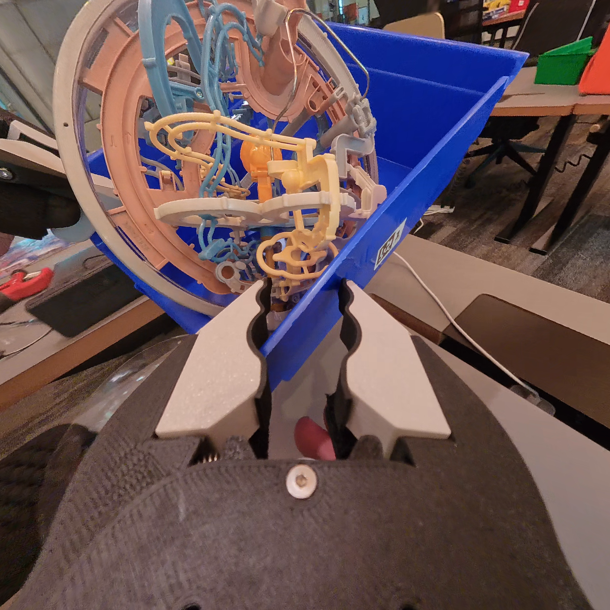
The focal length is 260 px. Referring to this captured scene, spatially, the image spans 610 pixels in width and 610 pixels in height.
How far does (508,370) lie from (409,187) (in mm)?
248

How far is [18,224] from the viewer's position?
170 mm

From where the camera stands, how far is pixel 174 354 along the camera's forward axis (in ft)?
0.273

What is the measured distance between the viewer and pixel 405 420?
0.212ft

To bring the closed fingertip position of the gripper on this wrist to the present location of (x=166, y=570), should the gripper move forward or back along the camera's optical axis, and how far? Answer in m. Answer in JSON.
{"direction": "back", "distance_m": 0.113}

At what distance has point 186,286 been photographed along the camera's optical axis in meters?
0.236

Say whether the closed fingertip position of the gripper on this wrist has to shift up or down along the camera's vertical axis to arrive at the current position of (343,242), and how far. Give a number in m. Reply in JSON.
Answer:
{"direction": "up", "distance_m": 0.032}

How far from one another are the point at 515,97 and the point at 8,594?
1.913 m

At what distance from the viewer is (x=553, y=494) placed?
0.679 ft

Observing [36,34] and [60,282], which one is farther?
[36,34]

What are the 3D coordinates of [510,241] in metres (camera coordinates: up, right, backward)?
(0.372, 1.206, -1.500)

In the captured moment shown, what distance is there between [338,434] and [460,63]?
1.094 ft

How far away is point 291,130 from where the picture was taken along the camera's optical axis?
0.204m

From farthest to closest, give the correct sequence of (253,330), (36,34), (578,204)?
(36,34), (578,204), (253,330)

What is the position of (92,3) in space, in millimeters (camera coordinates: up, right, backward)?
(149, -106, -127)

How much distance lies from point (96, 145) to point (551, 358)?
15.268 ft

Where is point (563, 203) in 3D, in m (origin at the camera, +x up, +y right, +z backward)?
(0.644, 1.640, -1.624)

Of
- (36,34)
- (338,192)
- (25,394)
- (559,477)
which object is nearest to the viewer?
(338,192)

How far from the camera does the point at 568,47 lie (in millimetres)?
1142

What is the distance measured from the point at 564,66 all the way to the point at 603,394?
5.232 feet

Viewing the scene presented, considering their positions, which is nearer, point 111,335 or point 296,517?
point 296,517

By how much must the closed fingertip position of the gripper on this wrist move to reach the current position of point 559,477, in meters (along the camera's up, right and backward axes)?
(-0.159, 0.212, -0.061)

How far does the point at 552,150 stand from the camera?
1.297 metres

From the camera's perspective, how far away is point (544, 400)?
0.261 m

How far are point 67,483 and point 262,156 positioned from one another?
362mm

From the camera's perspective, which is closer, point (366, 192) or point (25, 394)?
point (366, 192)

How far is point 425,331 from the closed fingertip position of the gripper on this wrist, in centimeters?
24.8
